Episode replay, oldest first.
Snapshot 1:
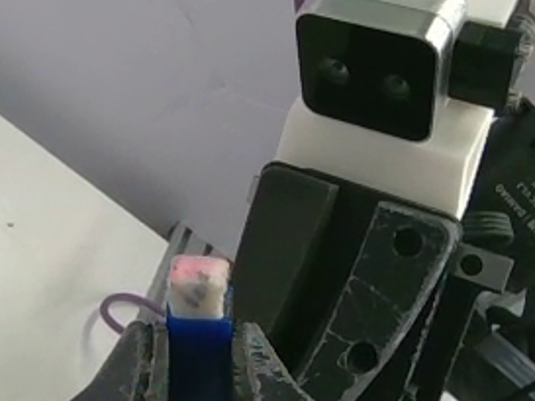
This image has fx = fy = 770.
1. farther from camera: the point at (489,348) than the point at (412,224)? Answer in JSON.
{"result": true}
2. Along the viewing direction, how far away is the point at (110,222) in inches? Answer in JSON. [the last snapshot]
{"result_in": 30.2}
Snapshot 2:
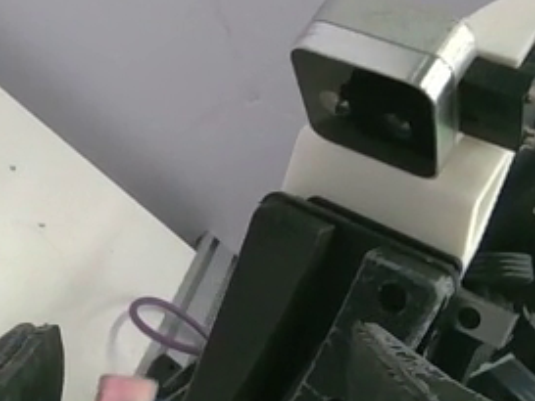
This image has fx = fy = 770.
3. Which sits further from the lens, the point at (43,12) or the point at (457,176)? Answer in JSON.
{"result": "point at (43,12)"}
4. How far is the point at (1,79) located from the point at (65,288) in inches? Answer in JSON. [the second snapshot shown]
{"result_in": 10.9}
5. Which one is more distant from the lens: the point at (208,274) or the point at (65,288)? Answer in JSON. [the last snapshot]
{"result": "point at (208,274)"}
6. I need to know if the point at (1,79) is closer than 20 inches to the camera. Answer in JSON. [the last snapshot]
{"result": false}
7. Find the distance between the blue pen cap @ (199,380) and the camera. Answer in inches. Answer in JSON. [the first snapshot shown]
{"result_in": 5.2}
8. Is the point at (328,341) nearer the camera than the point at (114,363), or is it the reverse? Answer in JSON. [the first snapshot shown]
{"result": "point at (114,363)"}
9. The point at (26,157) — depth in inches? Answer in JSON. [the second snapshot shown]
{"result_in": 28.6}
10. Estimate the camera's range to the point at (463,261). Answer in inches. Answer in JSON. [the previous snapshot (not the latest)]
{"result_in": 8.8}
